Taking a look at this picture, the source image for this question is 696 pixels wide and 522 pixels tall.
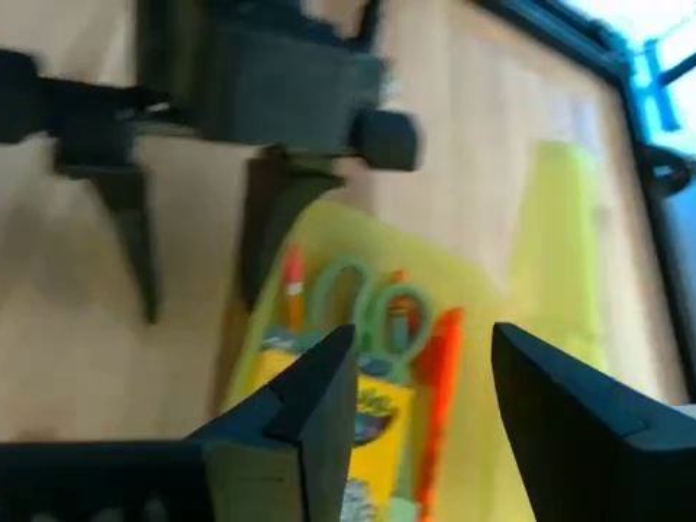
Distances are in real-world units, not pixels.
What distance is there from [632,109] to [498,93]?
8.64 inches

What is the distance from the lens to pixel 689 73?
2678mm

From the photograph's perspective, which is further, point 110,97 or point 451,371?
point 451,371

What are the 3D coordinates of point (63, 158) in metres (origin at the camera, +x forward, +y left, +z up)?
(0.150, 0.086, 0.031)

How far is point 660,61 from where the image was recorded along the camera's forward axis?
8.932 ft

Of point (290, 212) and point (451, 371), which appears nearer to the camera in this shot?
point (290, 212)

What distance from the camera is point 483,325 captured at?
0.32 meters

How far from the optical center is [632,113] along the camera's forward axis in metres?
0.53

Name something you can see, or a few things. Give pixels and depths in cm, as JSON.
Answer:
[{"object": "raised lid", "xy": [560, 276], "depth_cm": 38.2}]

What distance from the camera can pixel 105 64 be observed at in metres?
0.27

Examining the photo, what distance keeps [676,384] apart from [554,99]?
30.2cm

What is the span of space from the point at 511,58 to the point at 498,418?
35.8cm

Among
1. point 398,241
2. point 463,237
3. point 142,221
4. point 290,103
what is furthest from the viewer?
point 463,237

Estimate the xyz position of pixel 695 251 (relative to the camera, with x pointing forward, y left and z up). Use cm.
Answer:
(218.8, -170.4, 4.7)

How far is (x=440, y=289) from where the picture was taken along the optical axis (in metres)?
0.32

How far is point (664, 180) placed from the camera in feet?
1.63

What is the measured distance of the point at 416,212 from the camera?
33.6 centimetres

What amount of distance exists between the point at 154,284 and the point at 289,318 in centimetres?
7.4
